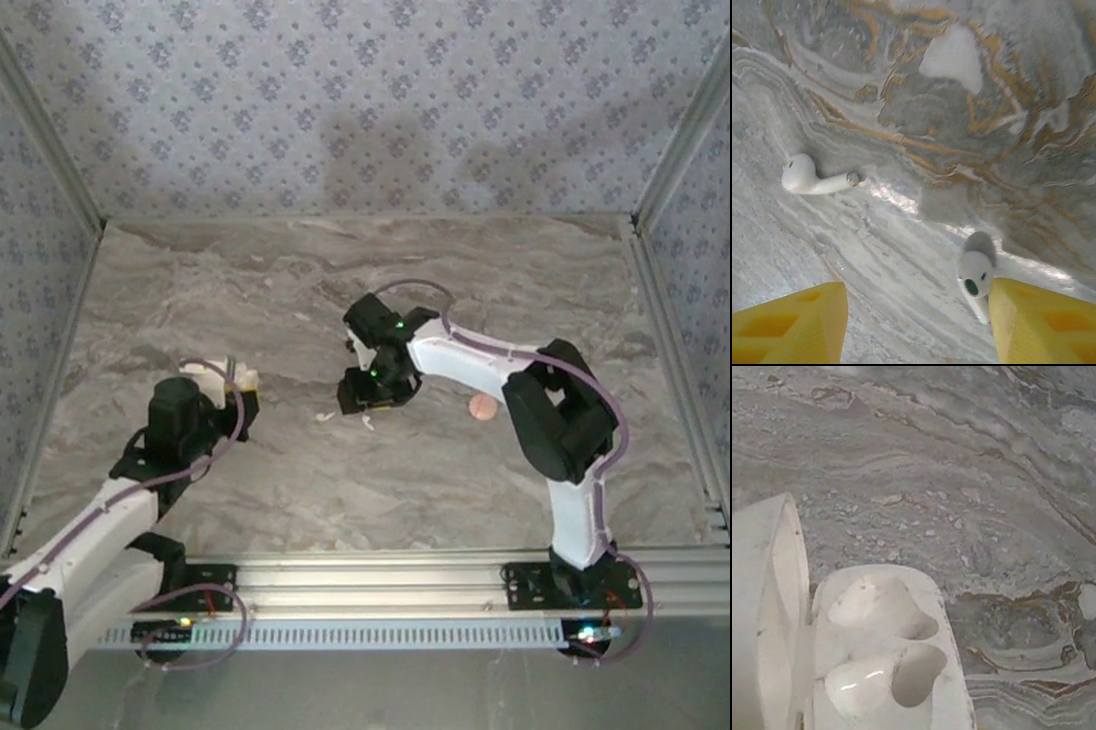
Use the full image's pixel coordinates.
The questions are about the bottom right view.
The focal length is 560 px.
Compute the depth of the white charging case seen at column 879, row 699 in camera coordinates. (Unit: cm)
Its depth is about 7.1 centimeters.
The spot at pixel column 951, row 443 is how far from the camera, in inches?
Somewhere near 11.3 inches.
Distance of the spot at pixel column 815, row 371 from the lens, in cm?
Somewhere near 28.6 centimeters.
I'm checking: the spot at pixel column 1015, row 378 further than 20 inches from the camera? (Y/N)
N.
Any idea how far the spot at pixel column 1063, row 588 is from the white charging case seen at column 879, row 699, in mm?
Somewhere around 201 millimeters.
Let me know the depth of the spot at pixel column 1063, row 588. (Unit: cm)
I'd say 25.9 centimeters.
